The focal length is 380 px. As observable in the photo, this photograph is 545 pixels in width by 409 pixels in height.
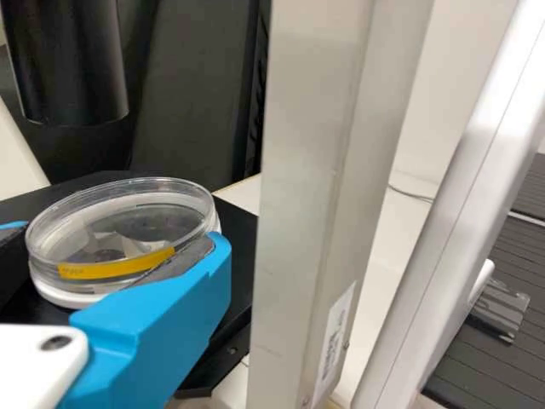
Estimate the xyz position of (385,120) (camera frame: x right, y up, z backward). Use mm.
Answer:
(25, 19, -86)

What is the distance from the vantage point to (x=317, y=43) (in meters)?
0.07

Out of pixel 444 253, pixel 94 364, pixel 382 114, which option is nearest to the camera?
pixel 94 364

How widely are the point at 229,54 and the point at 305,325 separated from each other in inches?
31.15

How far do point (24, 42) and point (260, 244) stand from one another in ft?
0.41

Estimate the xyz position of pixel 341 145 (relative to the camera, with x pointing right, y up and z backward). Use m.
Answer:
(0.013, 0.012, -0.075)

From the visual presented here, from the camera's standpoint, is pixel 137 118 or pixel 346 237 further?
pixel 137 118

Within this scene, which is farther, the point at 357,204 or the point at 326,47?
the point at 357,204

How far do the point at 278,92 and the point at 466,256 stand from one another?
82 millimetres

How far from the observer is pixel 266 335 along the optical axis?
0.12m

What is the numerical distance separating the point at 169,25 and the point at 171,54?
50mm

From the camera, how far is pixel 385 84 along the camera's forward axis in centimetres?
7.8

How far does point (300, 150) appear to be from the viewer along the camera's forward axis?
81 mm

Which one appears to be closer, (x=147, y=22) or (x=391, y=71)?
(x=391, y=71)

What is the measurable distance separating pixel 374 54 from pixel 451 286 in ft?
0.28

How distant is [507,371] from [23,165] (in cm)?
31.3

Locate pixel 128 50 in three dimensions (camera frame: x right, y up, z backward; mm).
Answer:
(-239, 254, -640)

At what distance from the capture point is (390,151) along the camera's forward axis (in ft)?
0.32

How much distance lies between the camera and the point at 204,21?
2.376ft

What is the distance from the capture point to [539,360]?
7.42 inches

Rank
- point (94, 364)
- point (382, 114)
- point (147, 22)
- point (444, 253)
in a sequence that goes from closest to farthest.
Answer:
point (94, 364) → point (382, 114) → point (444, 253) → point (147, 22)

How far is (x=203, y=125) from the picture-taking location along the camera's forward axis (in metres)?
0.84

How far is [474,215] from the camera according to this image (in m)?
0.12
